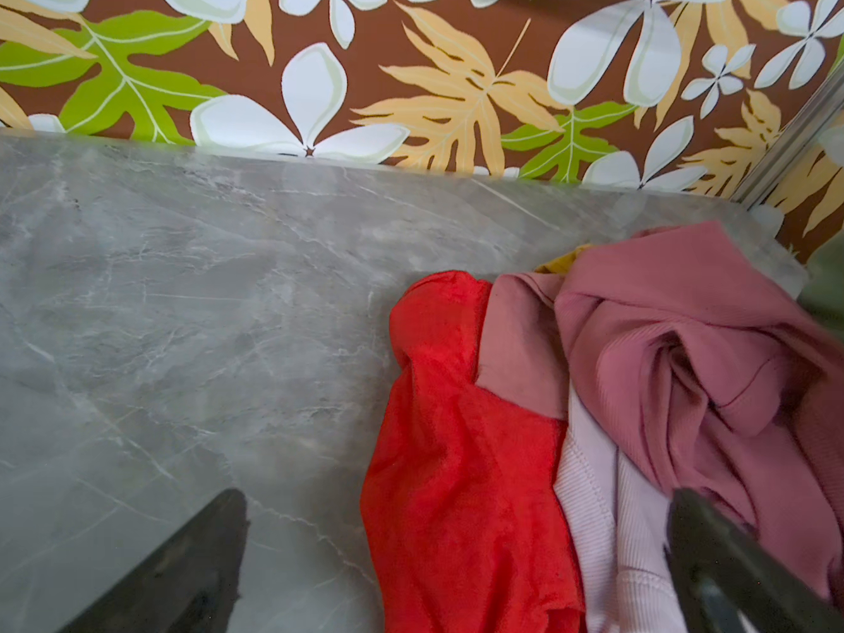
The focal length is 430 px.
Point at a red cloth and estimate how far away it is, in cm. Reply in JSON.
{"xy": [472, 554], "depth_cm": 19.4}
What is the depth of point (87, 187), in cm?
35.3
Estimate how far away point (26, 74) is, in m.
0.376
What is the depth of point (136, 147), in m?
0.399
